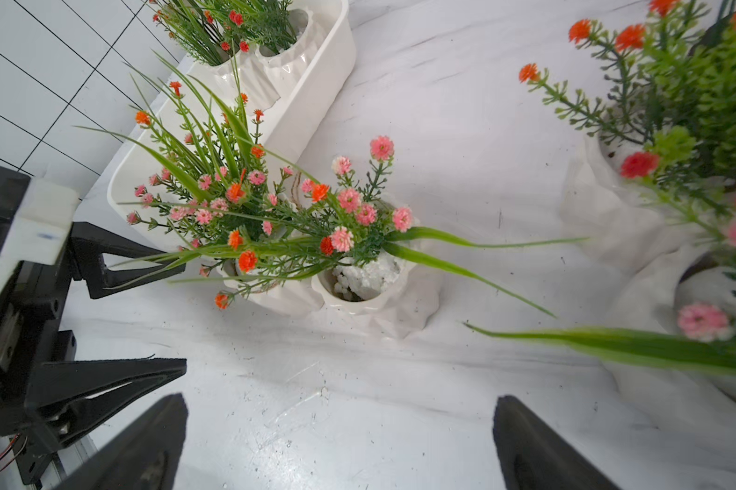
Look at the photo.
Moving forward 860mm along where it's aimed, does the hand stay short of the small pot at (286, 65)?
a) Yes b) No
b
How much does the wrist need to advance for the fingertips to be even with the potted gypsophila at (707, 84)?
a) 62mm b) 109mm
a
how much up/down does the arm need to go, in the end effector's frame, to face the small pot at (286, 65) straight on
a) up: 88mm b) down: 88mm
a
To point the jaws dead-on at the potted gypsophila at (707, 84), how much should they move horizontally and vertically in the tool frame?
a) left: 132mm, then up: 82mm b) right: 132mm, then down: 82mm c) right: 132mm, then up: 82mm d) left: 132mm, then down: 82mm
c
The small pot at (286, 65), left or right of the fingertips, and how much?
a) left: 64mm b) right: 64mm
a
